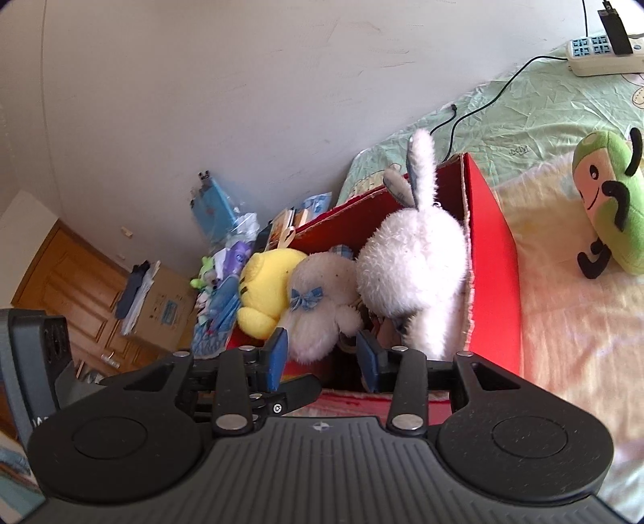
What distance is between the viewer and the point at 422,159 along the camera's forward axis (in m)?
0.162

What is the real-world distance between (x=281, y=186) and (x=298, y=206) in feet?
0.427

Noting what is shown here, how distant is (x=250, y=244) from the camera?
0.961 meters

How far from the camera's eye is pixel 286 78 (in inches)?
23.42

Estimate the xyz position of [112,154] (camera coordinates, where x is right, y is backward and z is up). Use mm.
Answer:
(-870, -966, 439)

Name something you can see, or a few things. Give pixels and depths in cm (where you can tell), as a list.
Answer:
- green plush (607, 198)
- blue bow (308, 300): 26.9 cm
- power strip (603, 57)
- cardboard carton (164, 298): 120.3 cm
- red cardboard box (494, 249): 19.6 cm
- yellow plush (267, 286): 32.1 cm

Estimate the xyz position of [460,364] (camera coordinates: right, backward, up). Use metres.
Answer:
(0.041, -0.079, -0.031)

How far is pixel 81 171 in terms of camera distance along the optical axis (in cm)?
112.1

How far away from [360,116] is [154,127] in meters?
0.667

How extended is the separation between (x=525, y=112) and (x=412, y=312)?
414 millimetres

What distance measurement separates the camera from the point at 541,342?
19.8 centimetres

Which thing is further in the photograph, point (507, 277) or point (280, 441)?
point (507, 277)

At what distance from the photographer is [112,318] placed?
204.9cm

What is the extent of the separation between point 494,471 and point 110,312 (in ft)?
8.966

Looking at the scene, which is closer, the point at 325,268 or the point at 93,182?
the point at 325,268

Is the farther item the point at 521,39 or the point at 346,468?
the point at 521,39

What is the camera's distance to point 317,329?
9.61 inches

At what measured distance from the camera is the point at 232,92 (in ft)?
2.145
